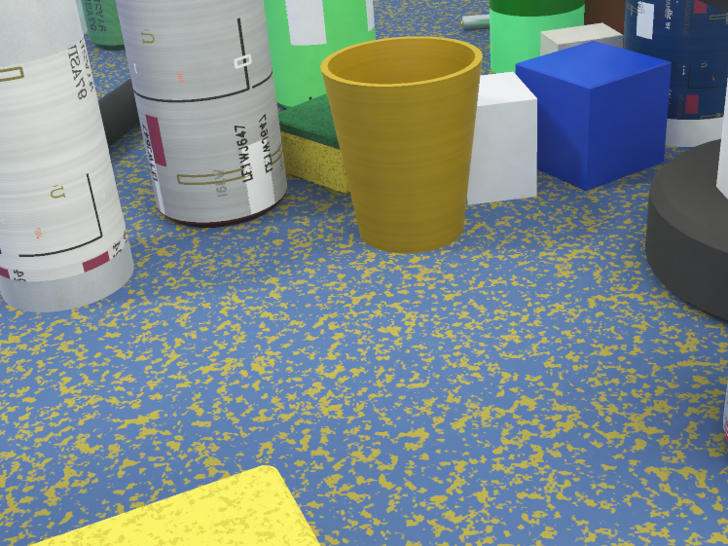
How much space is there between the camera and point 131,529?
24.2cm

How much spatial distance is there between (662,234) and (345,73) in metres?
0.15

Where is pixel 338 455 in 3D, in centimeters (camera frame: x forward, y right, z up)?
(31.5, -0.8, -5.9)

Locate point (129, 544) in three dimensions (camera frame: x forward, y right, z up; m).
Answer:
(0.238, -0.057, -0.066)

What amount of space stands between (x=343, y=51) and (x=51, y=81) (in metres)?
0.13

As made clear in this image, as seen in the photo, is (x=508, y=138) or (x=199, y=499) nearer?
(x=199, y=499)

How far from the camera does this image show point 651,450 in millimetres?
305

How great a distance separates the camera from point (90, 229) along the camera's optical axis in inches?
15.82

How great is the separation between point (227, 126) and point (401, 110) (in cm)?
9.4

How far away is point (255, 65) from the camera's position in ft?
1.45

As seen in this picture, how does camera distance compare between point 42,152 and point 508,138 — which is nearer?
point 42,152

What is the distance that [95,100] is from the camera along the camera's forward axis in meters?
0.40

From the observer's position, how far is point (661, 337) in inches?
14.12

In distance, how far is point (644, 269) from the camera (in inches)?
15.84

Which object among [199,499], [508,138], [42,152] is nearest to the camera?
[199,499]

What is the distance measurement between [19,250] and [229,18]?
132 millimetres

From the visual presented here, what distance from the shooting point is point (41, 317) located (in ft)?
1.33

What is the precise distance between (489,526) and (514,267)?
0.501 feet

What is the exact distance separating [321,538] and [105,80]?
49.1cm

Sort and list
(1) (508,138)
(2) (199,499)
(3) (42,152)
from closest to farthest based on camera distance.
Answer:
1. (2) (199,499)
2. (3) (42,152)
3. (1) (508,138)

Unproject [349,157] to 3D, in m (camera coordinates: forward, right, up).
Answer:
(0.416, -0.006, 0.049)

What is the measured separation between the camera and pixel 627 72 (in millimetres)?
458
